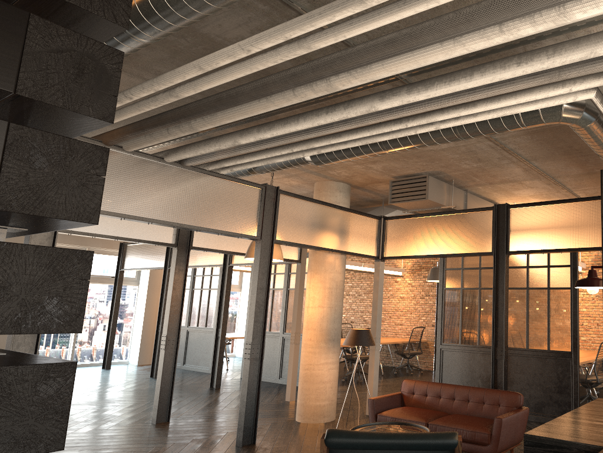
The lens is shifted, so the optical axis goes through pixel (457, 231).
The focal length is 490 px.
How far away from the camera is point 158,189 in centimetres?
447

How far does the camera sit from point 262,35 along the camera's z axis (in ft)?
8.10

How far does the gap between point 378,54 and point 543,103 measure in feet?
3.71

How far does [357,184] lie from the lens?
22.2 feet

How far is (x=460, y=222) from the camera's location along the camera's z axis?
641 centimetres

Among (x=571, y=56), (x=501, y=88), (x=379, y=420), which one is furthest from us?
(x=379, y=420)

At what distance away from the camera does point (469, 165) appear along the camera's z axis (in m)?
5.72

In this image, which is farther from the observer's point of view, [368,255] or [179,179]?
[368,255]

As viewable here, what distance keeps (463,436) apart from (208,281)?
8460mm

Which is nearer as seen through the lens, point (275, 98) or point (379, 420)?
point (275, 98)

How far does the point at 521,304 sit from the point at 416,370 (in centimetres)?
584

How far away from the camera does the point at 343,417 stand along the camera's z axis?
255 inches

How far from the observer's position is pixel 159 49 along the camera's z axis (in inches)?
131

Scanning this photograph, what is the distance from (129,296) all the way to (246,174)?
8912 millimetres

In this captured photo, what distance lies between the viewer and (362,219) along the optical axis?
22.2ft

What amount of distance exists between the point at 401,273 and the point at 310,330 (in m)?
6.38

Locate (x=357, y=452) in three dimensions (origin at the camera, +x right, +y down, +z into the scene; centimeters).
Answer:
(-51, 115, 254)

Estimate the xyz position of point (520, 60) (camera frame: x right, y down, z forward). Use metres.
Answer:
(0.34, -0.92, 2.63)

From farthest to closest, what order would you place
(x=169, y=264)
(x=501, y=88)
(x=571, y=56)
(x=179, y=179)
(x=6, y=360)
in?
1. (x=169, y=264)
2. (x=179, y=179)
3. (x=501, y=88)
4. (x=571, y=56)
5. (x=6, y=360)

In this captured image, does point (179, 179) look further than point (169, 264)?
No

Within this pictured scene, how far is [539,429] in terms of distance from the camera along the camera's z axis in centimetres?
250

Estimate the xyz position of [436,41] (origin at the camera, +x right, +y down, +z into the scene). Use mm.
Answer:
(-104, -923, 2385)

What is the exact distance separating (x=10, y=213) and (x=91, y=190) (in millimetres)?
235
